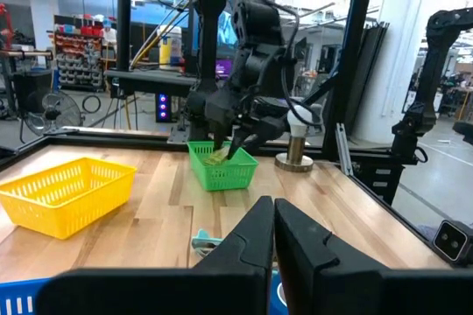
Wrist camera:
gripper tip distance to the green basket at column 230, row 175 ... 17.7 in.
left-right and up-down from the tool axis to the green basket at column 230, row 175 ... Left: 1.8 in, down: 6.4 in.
